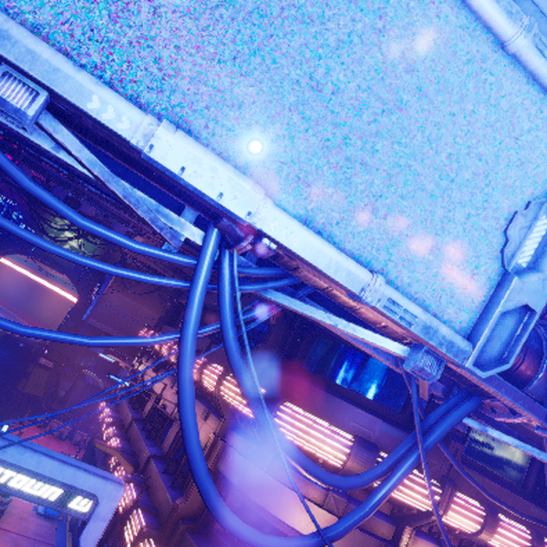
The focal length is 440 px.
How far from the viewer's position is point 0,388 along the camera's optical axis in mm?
35323

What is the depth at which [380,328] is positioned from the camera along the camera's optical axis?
20.2 ft

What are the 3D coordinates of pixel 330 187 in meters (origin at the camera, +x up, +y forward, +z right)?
(0.76, 3.94, 0.50)

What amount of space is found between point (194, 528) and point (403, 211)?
1080 cm

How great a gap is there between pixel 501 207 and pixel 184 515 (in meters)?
11.2

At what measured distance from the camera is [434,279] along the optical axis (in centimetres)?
442

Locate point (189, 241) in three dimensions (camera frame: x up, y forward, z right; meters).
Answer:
(0.44, 6.21, -1.19)

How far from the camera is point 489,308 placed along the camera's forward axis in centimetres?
462

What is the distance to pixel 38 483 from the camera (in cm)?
607

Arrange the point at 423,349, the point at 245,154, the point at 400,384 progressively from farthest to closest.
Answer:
the point at 400,384
the point at 423,349
the point at 245,154

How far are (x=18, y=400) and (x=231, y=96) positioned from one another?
127ft

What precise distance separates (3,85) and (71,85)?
37.8 inches

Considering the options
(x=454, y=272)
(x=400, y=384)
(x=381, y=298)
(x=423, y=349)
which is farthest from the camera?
(x=400, y=384)

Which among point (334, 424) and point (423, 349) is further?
point (334, 424)

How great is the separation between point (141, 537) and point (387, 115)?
11922 millimetres

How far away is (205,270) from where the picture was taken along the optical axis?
5.18 meters

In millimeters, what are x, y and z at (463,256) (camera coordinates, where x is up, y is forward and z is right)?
(164, 4512, 1903)

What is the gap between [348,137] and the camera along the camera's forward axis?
394cm

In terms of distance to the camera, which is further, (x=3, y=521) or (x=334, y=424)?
(x=3, y=521)

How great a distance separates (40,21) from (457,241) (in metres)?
4.00

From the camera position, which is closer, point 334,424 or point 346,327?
point 346,327

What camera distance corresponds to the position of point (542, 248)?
478cm

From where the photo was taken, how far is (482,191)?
449 centimetres
